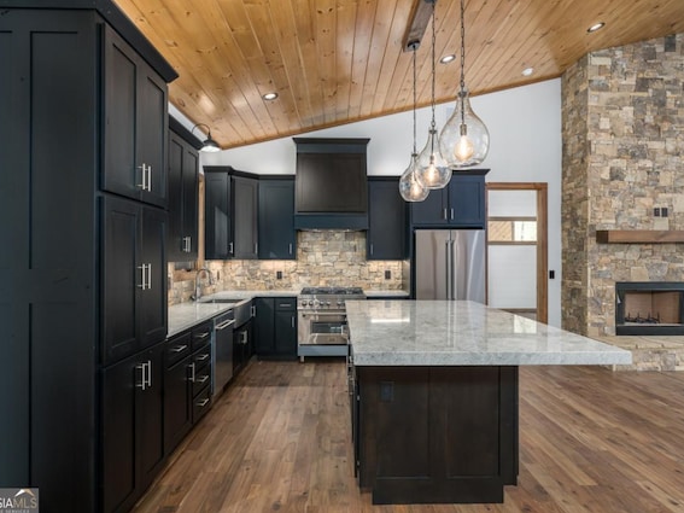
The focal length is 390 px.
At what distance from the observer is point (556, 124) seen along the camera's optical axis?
5.52m

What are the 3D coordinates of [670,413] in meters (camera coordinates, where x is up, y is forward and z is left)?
(-1.36, 3.35, -2.84)

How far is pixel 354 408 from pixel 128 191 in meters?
1.80

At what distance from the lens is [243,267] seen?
5.55 meters

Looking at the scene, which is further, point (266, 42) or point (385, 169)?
point (385, 169)

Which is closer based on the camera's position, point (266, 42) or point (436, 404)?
point (436, 404)

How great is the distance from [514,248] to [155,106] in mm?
8135

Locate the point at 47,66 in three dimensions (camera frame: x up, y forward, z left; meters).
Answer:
(0.81, 1.70, 1.26)

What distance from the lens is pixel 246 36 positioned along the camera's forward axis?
2954mm

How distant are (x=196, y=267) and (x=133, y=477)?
2.69 meters

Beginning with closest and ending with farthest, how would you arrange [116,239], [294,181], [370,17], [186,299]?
[116,239] → [370,17] → [186,299] → [294,181]

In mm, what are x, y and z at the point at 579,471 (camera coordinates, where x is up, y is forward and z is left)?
(-1370, 2479, -1516)

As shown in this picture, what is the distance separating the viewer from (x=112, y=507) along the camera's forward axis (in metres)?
1.84

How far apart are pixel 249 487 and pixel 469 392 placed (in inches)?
55.9

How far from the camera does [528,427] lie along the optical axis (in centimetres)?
312

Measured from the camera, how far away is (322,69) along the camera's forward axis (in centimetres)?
377

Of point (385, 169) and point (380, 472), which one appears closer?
point (380, 472)

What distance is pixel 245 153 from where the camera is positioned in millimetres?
5587

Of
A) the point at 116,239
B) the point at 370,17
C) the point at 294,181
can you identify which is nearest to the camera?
the point at 116,239

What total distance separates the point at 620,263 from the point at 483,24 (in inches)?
133

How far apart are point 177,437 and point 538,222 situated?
202 inches

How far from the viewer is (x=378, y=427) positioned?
83.5 inches

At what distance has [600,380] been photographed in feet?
14.1
